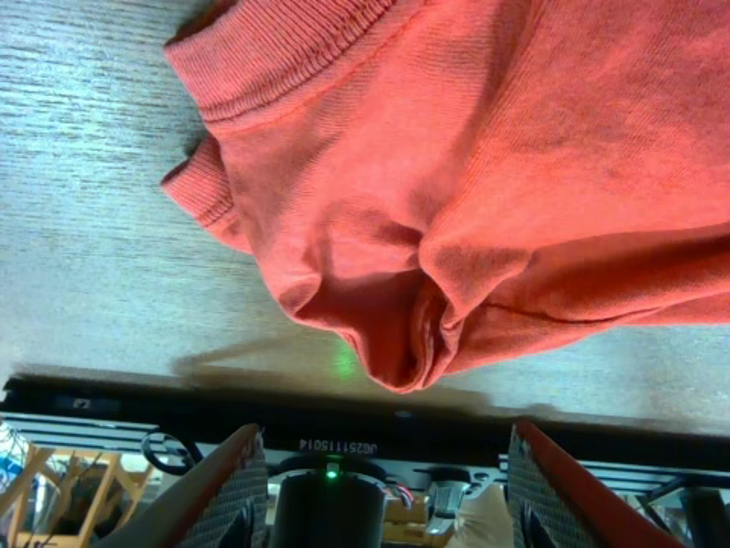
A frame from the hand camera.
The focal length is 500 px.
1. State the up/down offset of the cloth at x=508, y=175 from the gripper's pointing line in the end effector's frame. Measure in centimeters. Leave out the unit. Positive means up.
3.5
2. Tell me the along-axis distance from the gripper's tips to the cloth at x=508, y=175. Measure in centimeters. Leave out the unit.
7.0
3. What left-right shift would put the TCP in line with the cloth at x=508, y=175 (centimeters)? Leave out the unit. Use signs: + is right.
3.5
